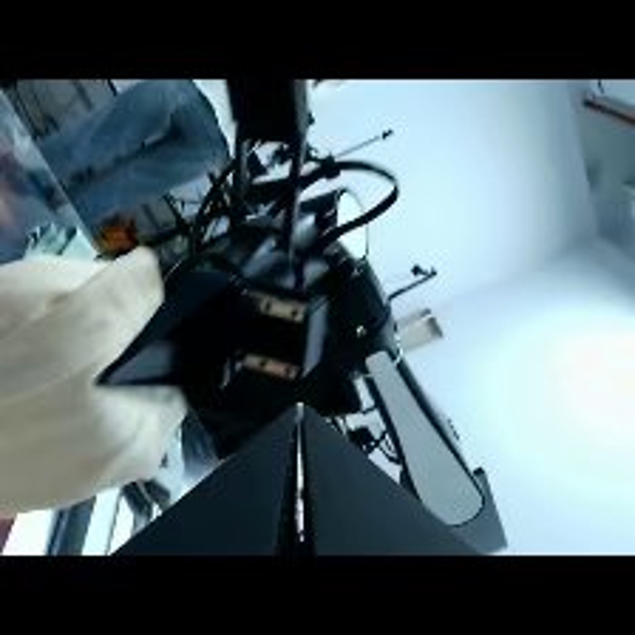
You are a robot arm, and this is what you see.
[request] Let me know the depth of pixel (x=197, y=151). Report lengths in feet. Return JSON.
[reply] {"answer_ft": 6.9}
[request] distance camera pixel (x=151, y=177)
Report lengths in feet. Return JSON.
[reply] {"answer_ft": 6.9}
[request] How far back from the lens is pixel (x=18, y=231), in feet? Return JSON.
[reply] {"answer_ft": 2.8}
